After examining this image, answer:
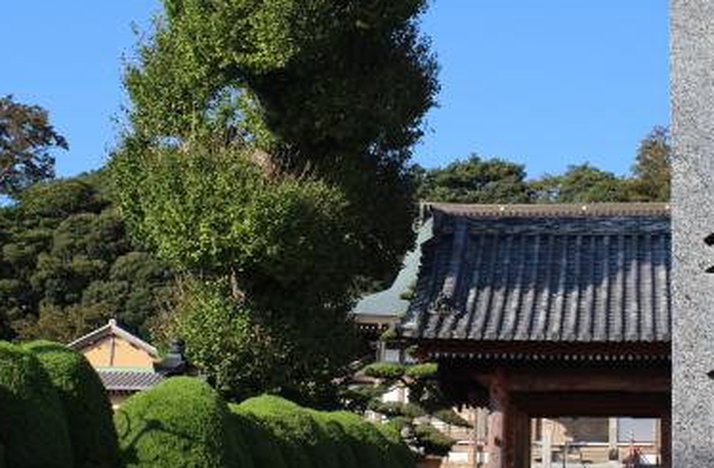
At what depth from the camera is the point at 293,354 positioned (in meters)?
19.6

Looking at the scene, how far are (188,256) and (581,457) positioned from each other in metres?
24.4

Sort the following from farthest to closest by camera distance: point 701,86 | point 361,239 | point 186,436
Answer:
point 361,239 > point 186,436 > point 701,86

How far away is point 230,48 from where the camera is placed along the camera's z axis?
64.0ft

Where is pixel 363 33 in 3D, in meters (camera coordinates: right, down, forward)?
(0.11, -3.36, 20.72)

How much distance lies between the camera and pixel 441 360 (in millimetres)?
17400

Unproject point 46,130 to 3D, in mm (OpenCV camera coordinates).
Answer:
(-13819, -4594, 55583)

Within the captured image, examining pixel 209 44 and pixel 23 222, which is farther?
pixel 23 222

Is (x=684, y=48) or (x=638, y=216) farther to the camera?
(x=638, y=216)

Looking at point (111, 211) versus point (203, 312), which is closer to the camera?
point (203, 312)

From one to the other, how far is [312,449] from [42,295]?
35.8m

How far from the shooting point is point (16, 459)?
8957 mm

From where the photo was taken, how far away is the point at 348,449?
16.1 m

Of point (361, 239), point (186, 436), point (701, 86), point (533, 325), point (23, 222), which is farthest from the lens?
point (23, 222)

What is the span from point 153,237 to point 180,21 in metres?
3.55

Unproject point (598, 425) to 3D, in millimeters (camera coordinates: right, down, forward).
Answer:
(8629, 6824, 43862)

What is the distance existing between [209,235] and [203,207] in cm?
49

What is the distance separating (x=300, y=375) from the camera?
20.1 meters

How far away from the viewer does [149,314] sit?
47755mm

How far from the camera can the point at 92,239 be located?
1962 inches

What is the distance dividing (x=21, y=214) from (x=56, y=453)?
4405 centimetres

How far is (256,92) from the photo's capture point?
20.5 meters

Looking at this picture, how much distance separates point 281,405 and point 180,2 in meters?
8.32
